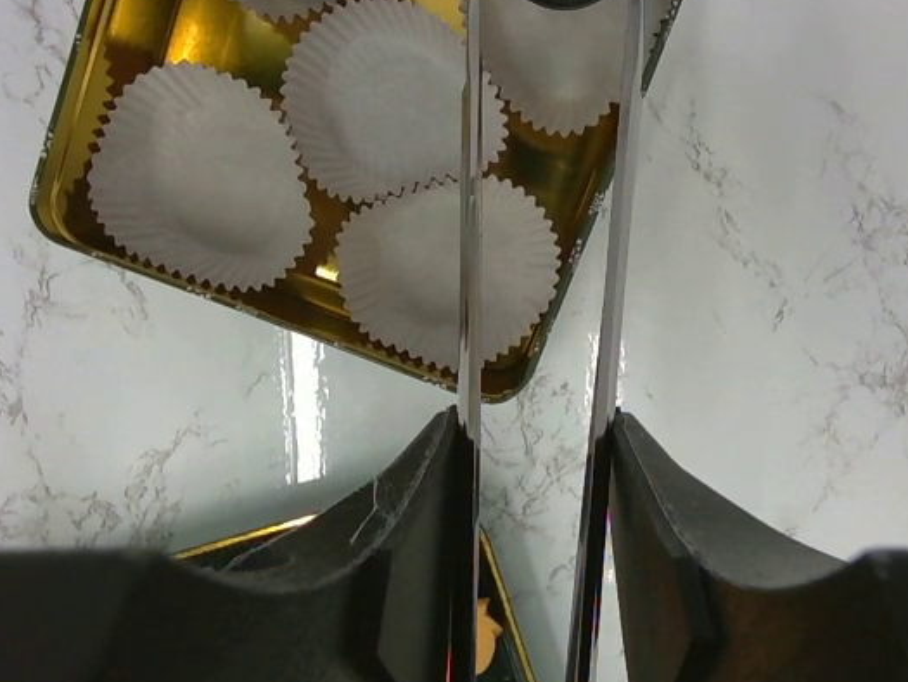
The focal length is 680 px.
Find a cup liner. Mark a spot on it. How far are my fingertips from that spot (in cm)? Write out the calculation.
Where the fingertips would meet: pixel (534, 430), depth ≈ 14.9 cm
Cup liner: pixel (194, 177), depth ≈ 23.4 cm
Forward = object depth − fingertip depth = 23.4 − 14.9 = 8.5 cm
Right of the fingertips ≈ -12.0 cm
Down from the fingertips ≈ -7.6 cm
Total distance = √(forward² + right² + down²) = √(8.5² + (-12.0)² + (-7.6)²) = 16.6 cm
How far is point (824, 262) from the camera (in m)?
0.279
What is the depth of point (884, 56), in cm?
26.6
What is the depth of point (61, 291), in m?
0.269
